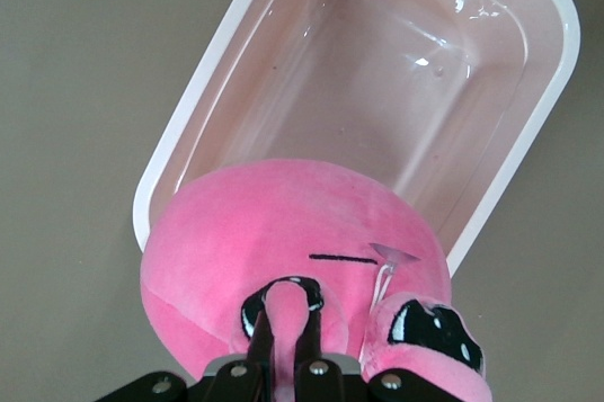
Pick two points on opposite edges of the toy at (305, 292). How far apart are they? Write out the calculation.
Physical size ≈ 15.0 cm
Edge pixels: (145, 309), (449, 277)
Size in pixels = sqrt((449 - 145)^2 + (309 - 277)^2) = 306 px
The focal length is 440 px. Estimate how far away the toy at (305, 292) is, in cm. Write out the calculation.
Distance = focal length * physical size / size in pixels = 440 * 15.0 / 306 = 21.6 cm
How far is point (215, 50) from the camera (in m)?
0.297
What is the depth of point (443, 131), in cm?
44.4
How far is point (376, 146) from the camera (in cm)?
44.9
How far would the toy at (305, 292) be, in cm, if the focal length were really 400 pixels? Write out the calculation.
Distance = focal length * physical size / size in pixels = 400 * 15.0 / 306 = 19.6 cm
